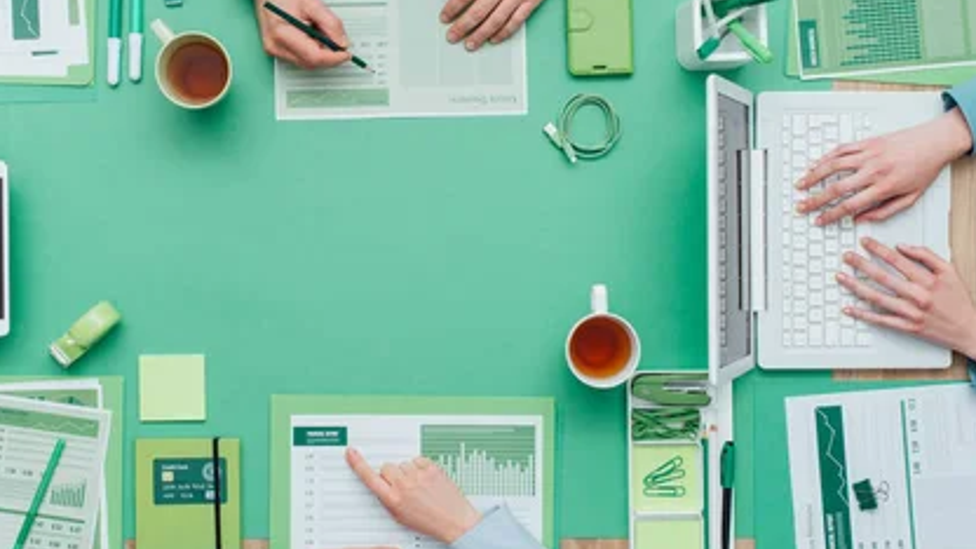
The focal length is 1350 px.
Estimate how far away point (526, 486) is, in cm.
159.7
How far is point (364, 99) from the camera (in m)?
1.597
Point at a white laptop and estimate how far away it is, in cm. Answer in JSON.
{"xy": [787, 242], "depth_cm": 159.2}
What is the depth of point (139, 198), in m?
1.599
